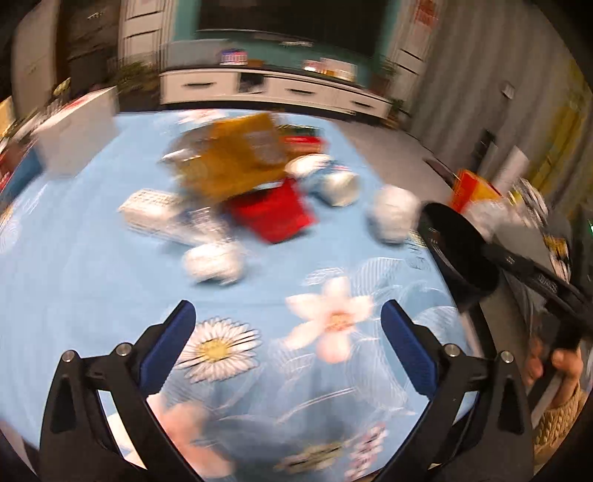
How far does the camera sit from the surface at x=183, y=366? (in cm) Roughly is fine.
15 cm

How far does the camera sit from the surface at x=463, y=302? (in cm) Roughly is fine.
27 cm

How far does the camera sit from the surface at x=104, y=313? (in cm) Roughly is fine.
16 cm

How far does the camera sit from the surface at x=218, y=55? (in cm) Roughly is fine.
129 cm

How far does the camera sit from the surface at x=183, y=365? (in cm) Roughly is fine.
15 cm

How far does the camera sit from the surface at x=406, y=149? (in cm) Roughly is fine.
183 cm

